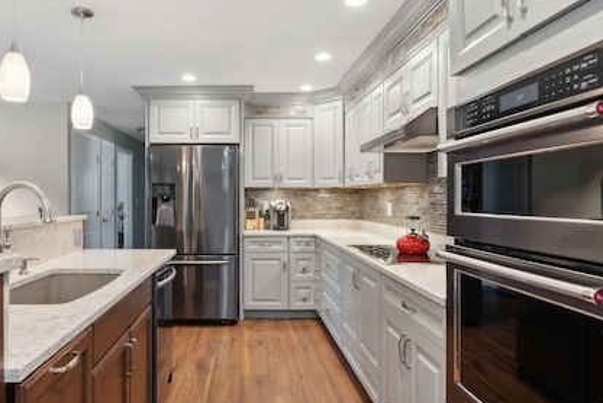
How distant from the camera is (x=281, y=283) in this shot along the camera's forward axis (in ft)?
14.0

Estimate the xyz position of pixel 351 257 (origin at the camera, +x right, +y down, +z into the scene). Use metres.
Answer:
(0.32, 0.38, 2.91)

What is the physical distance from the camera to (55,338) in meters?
0.99

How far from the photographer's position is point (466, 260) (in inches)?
50.5

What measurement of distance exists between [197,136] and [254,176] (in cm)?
75

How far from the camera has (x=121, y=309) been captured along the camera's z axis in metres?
1.59

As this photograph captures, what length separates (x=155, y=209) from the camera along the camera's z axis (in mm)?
4040

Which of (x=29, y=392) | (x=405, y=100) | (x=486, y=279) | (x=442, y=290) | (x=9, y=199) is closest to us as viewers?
(x=29, y=392)

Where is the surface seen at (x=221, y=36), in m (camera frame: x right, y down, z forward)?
(-0.59, -1.18, 2.92)

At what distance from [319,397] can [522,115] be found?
219cm

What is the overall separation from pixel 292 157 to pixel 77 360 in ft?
11.8

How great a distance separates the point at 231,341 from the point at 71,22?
280 cm

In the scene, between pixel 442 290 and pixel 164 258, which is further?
pixel 164 258

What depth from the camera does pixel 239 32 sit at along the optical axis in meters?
2.86

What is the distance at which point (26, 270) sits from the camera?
6.24 feet

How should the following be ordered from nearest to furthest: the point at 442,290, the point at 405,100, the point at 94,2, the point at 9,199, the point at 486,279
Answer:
the point at 486,279, the point at 442,290, the point at 94,2, the point at 405,100, the point at 9,199

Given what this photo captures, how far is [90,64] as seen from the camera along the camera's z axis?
3.39 metres

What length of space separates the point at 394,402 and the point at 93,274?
5.33 ft

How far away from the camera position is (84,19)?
2.53 metres

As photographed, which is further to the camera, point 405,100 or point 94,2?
point 405,100

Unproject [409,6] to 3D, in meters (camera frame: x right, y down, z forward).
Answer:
(0.62, -1.16, 2.57)

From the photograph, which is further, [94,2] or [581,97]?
[94,2]

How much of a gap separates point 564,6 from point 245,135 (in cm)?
374
